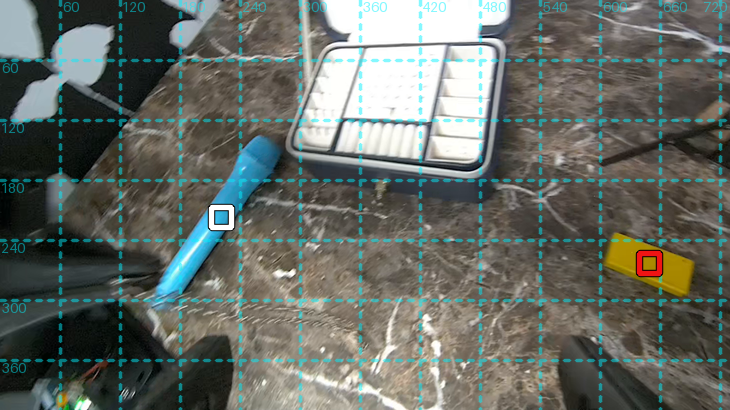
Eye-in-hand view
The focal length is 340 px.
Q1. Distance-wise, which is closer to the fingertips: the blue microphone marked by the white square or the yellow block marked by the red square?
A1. The yellow block.

